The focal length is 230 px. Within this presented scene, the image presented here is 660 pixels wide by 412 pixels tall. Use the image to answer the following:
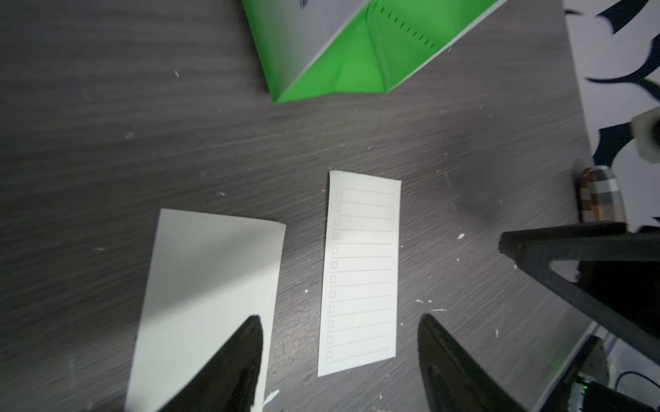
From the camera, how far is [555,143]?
34.4 cm

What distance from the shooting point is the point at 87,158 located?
0.113 meters

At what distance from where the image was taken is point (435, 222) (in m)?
0.219

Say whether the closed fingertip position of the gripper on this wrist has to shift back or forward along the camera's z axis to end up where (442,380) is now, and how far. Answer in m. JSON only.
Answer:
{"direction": "back", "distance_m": 0.019}

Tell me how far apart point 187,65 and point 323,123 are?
0.292 feet

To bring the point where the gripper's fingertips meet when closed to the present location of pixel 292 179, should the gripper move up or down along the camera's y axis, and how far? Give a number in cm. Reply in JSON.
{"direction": "up", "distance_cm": 6.2}

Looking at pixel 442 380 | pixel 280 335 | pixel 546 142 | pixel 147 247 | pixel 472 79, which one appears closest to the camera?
pixel 442 380

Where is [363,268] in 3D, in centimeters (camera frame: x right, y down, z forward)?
(2.1, 5.1, 18.1)

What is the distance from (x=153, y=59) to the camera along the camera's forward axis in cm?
12.8

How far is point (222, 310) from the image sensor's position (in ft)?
0.443

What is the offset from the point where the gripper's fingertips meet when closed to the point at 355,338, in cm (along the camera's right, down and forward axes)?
(1.5, 4.8, 7.8)

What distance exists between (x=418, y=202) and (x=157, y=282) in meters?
0.195

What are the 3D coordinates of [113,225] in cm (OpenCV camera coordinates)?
(-11.2, 1.3, 11.6)

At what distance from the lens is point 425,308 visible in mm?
207

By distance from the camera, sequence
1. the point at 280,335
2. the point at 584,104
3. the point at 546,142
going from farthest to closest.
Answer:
the point at 584,104 > the point at 546,142 > the point at 280,335

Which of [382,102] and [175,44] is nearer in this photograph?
[175,44]

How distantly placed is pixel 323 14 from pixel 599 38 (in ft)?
1.934

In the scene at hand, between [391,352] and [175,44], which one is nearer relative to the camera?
[175,44]

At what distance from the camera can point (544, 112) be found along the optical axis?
1.099 feet

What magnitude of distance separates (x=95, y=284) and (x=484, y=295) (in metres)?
0.311

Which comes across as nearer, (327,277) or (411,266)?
(327,277)

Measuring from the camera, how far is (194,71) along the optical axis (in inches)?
5.38

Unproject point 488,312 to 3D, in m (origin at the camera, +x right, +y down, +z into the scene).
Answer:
(0.162, 0.115, 0.247)

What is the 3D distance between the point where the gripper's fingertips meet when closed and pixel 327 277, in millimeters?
71

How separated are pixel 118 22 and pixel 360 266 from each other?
20.0 centimetres

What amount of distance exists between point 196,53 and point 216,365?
0.153 meters

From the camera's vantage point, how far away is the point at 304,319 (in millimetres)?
157
